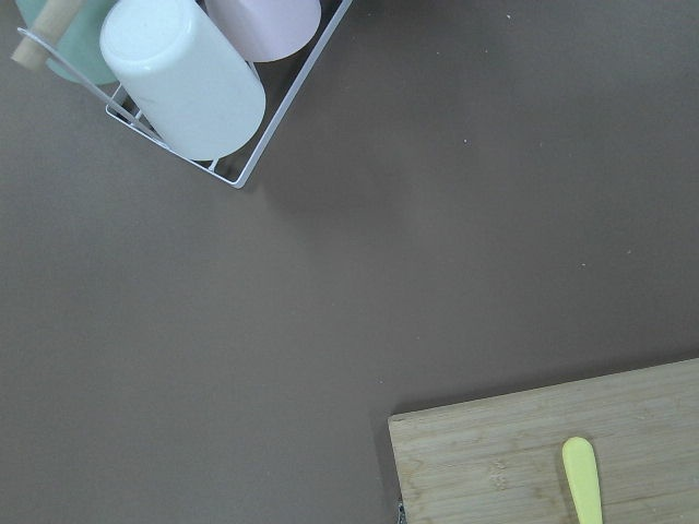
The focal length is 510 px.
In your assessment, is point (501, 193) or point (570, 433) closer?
point (570, 433)

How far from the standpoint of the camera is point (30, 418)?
414 millimetres

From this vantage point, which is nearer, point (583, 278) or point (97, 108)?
point (583, 278)

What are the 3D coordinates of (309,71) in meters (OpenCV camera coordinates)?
(-0.034, -0.162, 0.426)

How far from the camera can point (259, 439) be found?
1.310 ft

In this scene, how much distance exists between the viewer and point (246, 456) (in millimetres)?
399

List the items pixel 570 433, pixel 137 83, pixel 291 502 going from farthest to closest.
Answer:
pixel 291 502 → pixel 570 433 → pixel 137 83

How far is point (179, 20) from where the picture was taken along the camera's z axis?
10.43 inches

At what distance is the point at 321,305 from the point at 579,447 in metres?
0.21

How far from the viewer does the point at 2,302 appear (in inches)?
16.77

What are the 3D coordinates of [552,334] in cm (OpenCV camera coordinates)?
(15.5, 5.4, 39.1)

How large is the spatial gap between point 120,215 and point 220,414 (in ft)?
0.61

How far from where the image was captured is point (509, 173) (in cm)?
40.6

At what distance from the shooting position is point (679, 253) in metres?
0.39

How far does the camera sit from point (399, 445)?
0.38 metres

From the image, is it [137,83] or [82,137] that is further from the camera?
[82,137]

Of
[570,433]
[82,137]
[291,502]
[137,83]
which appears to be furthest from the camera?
[82,137]

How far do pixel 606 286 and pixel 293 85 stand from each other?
29.5 centimetres

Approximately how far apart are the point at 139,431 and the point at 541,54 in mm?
446

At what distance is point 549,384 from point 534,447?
0.05 m

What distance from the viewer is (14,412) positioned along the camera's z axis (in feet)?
1.36

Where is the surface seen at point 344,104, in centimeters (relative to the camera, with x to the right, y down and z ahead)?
(-0.5, -13.3, 42.2)

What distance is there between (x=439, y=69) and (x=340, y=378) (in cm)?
26.4
